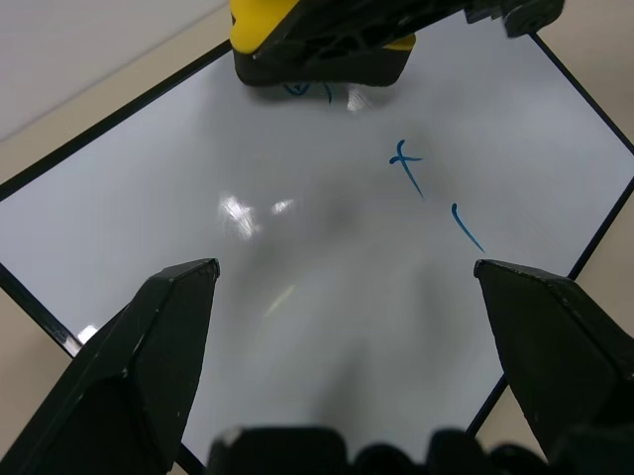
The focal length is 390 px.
How far off is the short hooked stroke at x=466, y=226 from whoever took this picture? No need to be exact. Tell me briefly. Around 21 centimetres.
Distance, the short hooked stroke at x=466, y=226 to the eraser at x=327, y=39? No need to be exact. Tell me briefly. Straight line: 13 centimetres.
What distance is the eraser at x=327, y=39 from the camera at? No need to be exact. Tell me briefly. Depth: 12 centimetres.
Give me the depth of the spot at pixel x=213, y=64. No need to be exact. Tell me briefly. That's 22 centimetres.
Tell me if the spot at pixel x=296, y=279 is beyond 7 centimetres from the camera. Answer yes or no. Yes
What's the depth of the spot at pixel x=160, y=358 in this frame? No need to be exact. Tell me briefly. That's 7 centimetres.
